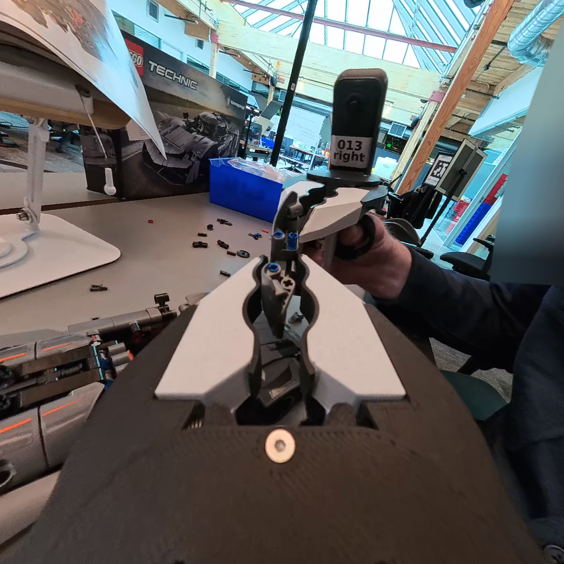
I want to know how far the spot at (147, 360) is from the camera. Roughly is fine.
7 cm
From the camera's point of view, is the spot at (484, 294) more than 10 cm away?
yes
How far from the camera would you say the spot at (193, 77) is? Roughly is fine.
50 cm
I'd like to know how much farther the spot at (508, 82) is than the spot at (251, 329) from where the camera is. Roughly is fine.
446 cm
